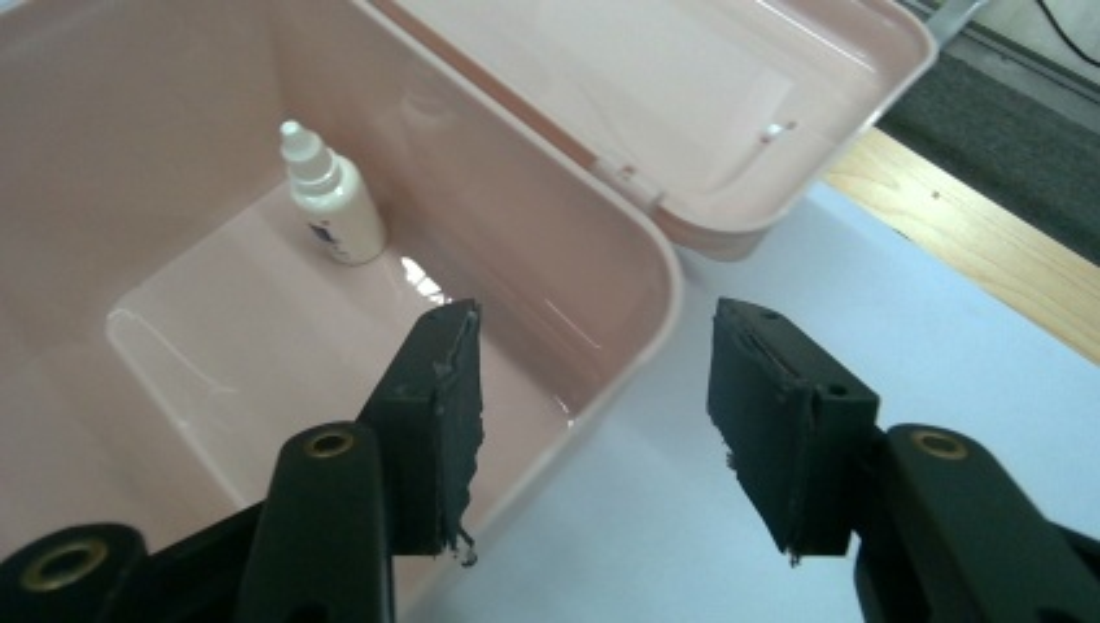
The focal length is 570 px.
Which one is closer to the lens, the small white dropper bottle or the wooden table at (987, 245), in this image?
the small white dropper bottle
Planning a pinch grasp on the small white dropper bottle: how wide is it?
around 2.9 centimeters
